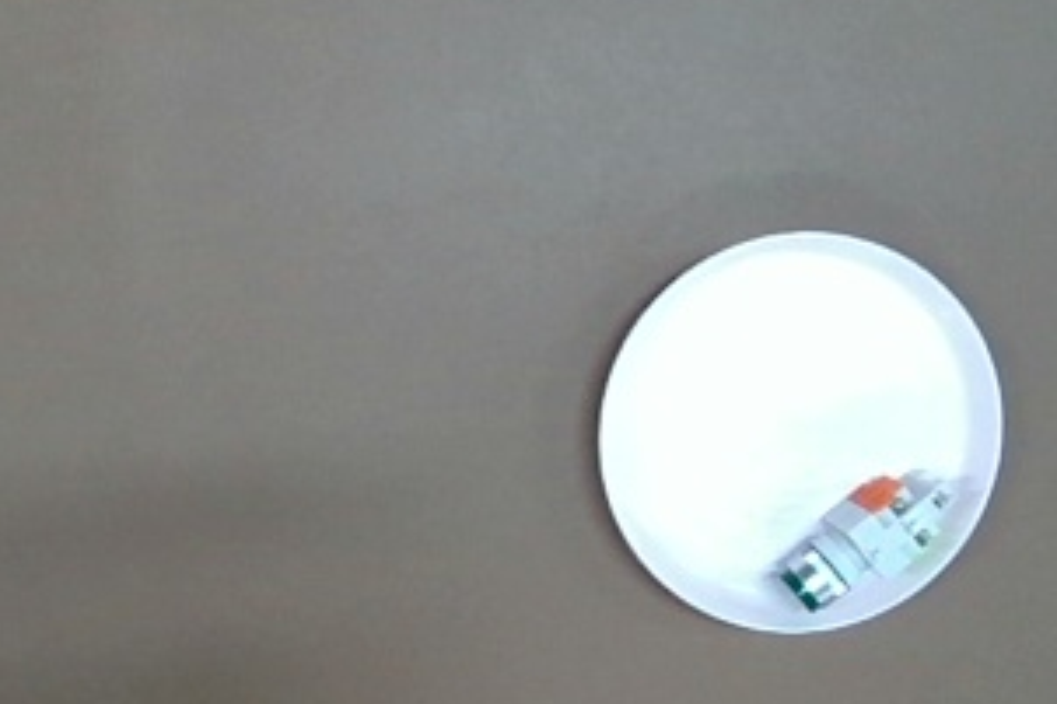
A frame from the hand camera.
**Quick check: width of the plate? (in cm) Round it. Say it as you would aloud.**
Nineteen centimetres

